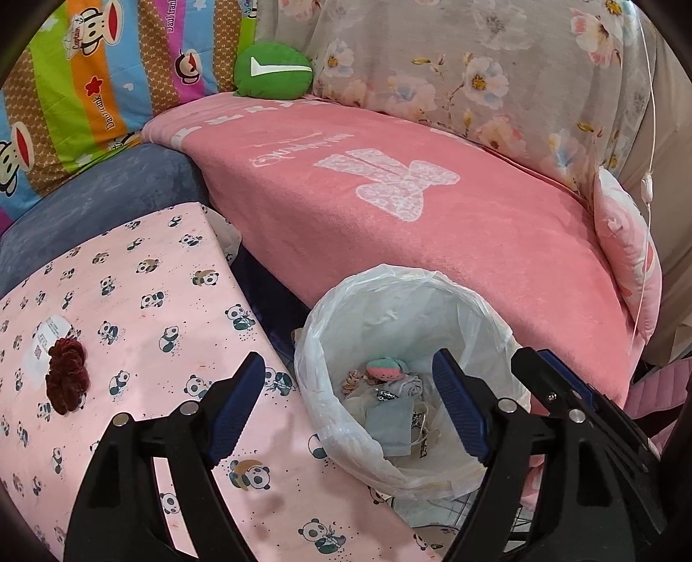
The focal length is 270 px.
### How far off is the spot at pixel (391,62) from the spot at pixel (514,324)?
A) 0.93 meters
B) 0.45 meters
C) 4.08 meters
D) 1.95 meters
A

### From the spot at pixel (489,416), how far is the spot at pixel (170,273)?
A) 0.55 meters
B) 0.36 meters
B

### Can you see whether the spot at pixel (489,416) or the spot at pixel (514,324) is farther from the camera?
A) the spot at pixel (514,324)
B) the spot at pixel (489,416)
A

### What depth does the camera see the spot at pixel (170,273) at?
A) 0.15 meters
B) 1.04 meters
C) 0.55 meters
D) 0.29 meters
D

